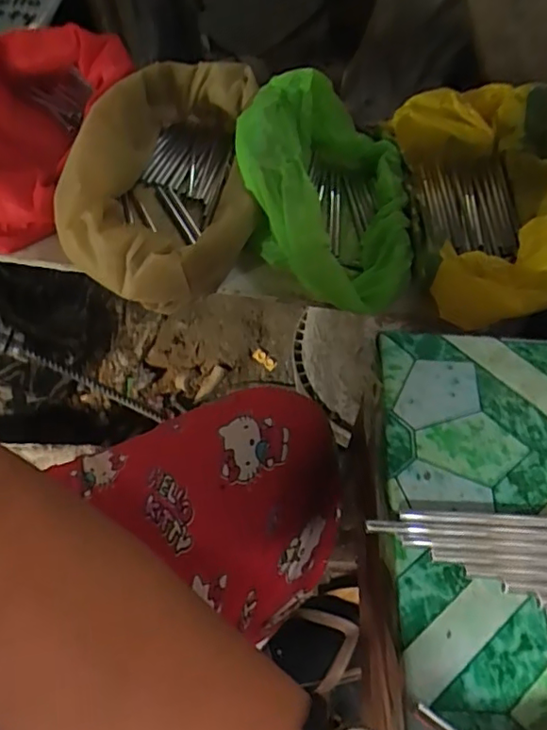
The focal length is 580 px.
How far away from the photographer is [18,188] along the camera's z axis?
0.525 meters

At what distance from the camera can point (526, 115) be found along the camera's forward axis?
612 mm

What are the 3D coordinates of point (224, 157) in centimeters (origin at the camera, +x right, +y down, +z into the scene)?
(-5.3, -22.5, 62.6)

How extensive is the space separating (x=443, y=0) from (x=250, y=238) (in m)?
0.835

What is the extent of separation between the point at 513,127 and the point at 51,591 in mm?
652

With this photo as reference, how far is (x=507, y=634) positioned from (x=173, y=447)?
0.776 ft

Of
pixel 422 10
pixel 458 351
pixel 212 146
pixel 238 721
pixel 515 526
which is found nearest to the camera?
pixel 238 721

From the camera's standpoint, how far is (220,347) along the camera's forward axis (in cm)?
93.1

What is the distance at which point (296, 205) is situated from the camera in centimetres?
52.9

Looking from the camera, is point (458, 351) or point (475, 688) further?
point (458, 351)

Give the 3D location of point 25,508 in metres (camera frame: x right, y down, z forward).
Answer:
(-0.098, 0.057, 0.229)

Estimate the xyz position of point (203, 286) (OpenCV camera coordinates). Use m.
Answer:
(-0.064, -0.071, 0.524)

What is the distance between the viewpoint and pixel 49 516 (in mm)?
231

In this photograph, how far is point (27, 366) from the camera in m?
0.887

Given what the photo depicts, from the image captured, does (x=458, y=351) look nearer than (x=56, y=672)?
No

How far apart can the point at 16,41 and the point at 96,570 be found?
63.2 cm

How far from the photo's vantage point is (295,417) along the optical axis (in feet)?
1.404

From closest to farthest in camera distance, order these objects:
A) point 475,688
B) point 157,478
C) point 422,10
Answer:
point 475,688 → point 157,478 → point 422,10

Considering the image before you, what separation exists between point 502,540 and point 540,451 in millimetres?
58

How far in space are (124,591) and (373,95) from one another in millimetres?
1213

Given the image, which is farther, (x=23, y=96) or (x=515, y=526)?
(x=23, y=96)

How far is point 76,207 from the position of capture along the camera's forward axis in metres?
0.487

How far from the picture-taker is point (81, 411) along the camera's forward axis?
983mm
